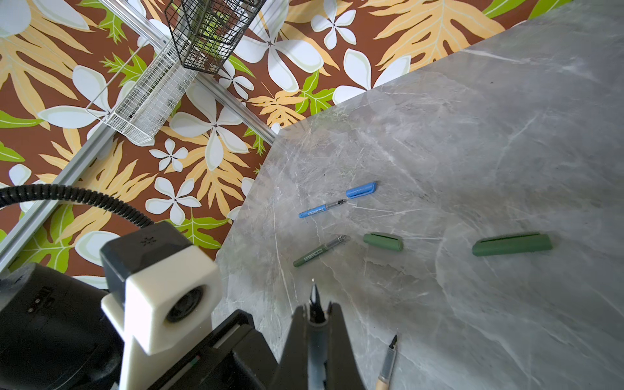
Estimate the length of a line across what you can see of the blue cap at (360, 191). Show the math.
Real span: about 5.8 cm
Opposite edges: (346, 196), (377, 186)
Span in the image = sqrt((377 - 346)^2 + (196 - 186)^2) = 33 px
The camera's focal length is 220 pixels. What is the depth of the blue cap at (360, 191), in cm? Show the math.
Distance from the camera = focal length * real span / span in the image = 220 * 5.8 / 33 = 38.7 cm
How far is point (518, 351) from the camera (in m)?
0.18
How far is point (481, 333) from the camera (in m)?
0.20
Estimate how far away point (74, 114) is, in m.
0.55
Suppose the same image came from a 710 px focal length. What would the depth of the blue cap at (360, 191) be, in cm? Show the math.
Distance from the camera = focal length * real span / span in the image = 710 * 5.8 / 33 = 124.8 cm
